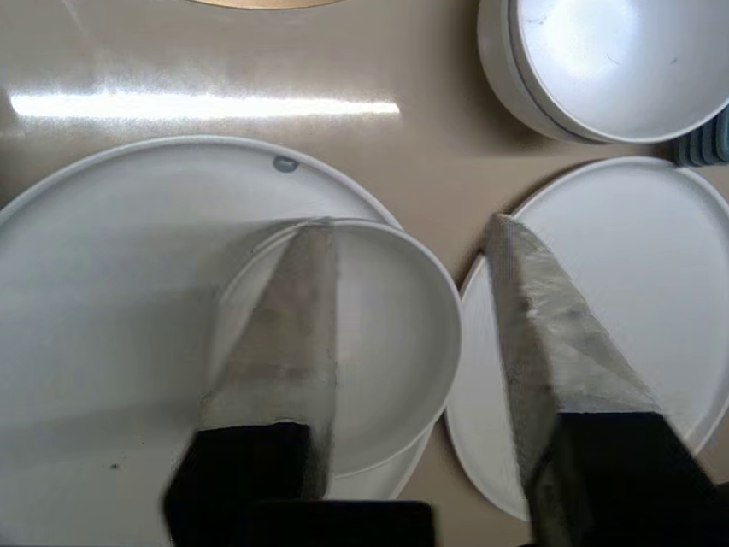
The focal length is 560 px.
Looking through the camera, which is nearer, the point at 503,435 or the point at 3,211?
the point at 3,211

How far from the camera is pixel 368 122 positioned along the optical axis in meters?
0.281

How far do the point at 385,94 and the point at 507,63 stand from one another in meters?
0.065

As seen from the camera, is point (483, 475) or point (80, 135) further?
point (483, 475)

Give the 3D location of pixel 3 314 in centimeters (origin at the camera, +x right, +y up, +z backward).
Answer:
(-15.2, -1.7, -23.2)

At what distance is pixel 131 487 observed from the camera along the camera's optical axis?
0.881 feet

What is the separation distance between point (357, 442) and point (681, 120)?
0.208 m

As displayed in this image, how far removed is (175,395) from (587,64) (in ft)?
0.855

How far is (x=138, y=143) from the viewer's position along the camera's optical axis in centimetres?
23.3

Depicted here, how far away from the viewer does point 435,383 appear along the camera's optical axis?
0.261 meters

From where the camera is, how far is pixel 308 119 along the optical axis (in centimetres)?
27.0

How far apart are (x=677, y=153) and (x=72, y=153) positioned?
0.325 metres

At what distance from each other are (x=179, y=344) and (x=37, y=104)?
12.0cm

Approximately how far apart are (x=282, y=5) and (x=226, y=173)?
82mm

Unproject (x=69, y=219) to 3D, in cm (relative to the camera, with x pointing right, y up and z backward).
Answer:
(-12.4, 2.3, -23.2)

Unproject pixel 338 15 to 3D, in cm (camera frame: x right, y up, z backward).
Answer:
(-1.3, 12.5, -26.6)

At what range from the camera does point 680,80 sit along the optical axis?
257mm

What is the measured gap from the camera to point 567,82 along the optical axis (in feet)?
0.902

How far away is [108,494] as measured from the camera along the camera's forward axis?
0.871 ft

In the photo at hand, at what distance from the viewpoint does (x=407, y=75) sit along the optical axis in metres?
0.283

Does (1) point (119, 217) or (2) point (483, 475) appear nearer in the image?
(1) point (119, 217)
